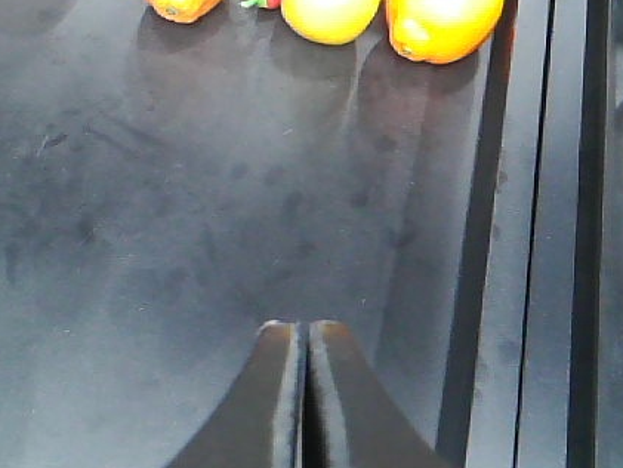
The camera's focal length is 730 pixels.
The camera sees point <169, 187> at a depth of 52.3cm.
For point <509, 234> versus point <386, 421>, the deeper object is point <509, 234>.
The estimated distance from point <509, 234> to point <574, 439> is 12.3cm.
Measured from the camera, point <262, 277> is 49.4cm away.
